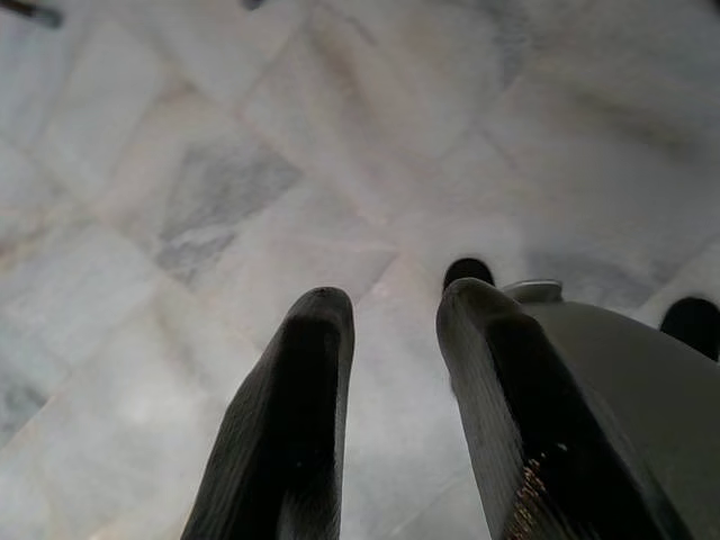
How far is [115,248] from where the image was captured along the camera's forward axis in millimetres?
718

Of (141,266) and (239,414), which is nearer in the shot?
(239,414)

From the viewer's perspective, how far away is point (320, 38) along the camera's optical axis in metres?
0.65

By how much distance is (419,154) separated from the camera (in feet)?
2.08

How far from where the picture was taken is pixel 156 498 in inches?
28.56

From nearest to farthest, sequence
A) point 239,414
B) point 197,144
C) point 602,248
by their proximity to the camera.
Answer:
point 239,414 < point 602,248 < point 197,144

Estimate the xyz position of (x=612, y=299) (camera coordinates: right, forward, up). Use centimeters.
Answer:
(32.7, 60.3, -4.1)

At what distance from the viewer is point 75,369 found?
2.421 ft

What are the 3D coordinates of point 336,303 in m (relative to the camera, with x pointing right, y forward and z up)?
(-0.005, 0.089, -0.007)

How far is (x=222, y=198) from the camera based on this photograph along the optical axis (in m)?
0.68

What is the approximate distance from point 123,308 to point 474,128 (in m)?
0.59

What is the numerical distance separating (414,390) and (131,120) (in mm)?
596

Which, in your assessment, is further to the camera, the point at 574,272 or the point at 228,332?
the point at 228,332

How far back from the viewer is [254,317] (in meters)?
0.68

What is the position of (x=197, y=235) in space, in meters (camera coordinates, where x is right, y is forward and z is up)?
(-0.252, 0.693, 0.050)

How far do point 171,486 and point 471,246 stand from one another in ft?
1.95

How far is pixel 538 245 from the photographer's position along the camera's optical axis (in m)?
0.61

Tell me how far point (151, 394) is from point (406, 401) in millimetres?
400

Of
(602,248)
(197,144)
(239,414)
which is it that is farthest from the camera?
(197,144)

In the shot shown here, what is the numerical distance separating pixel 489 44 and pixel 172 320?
23.88 inches

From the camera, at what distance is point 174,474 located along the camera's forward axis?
28.27 inches

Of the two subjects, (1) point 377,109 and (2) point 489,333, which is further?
(1) point 377,109

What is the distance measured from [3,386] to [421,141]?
30.87 inches
